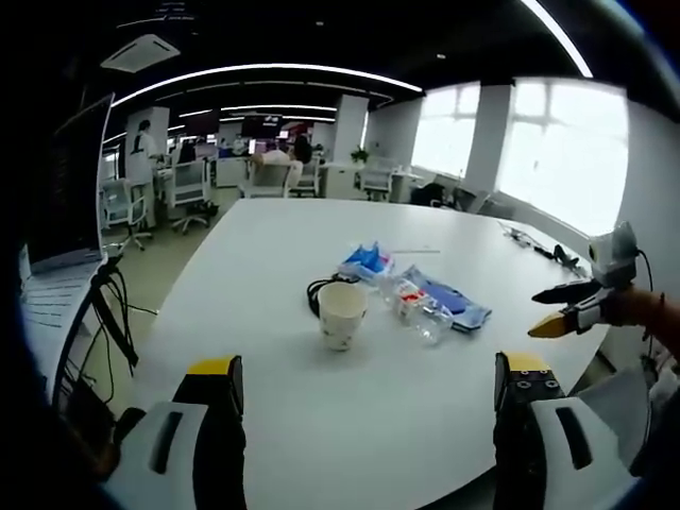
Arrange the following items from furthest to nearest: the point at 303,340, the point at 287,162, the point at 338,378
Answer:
the point at 287,162, the point at 303,340, the point at 338,378

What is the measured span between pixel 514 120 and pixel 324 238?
3.102 meters

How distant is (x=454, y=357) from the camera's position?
321 millimetres

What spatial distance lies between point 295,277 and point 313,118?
653.1 centimetres

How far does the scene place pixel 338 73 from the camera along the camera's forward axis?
366.9 centimetres

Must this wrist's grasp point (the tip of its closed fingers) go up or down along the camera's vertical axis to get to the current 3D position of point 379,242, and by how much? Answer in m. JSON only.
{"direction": "up", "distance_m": 0.111}

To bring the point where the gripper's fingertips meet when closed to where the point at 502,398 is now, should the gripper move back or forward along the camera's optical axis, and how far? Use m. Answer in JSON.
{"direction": "back", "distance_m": 0.055}

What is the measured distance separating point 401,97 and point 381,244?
5.576m

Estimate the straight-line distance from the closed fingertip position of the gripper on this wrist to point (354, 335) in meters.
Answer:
0.185

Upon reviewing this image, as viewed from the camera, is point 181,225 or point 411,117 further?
point 411,117

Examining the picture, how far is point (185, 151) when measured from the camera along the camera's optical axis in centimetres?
184.6

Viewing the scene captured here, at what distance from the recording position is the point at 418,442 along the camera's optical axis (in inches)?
7.64

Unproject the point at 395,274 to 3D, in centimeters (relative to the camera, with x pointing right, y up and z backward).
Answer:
(8.2, -3.0, -53.7)

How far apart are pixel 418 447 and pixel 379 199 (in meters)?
3.554

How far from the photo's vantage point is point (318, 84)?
3.943 m

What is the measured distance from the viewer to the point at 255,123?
8.427 feet

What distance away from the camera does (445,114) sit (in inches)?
129.22

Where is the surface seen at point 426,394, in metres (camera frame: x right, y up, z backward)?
(0.088, -0.179, -0.258)

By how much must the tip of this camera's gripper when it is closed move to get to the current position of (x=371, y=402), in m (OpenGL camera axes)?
(0.015, -0.125, -0.119)

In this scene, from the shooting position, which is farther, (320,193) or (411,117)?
(411,117)

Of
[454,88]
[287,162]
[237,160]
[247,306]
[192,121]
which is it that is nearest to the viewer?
[247,306]

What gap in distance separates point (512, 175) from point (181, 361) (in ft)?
10.700

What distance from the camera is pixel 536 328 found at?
0.193m

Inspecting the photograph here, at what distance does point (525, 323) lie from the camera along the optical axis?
1.350 feet

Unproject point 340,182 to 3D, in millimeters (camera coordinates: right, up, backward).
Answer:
(-311, 1181, -3171)

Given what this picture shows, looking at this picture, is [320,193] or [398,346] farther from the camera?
[320,193]

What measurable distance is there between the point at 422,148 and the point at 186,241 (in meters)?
4.404
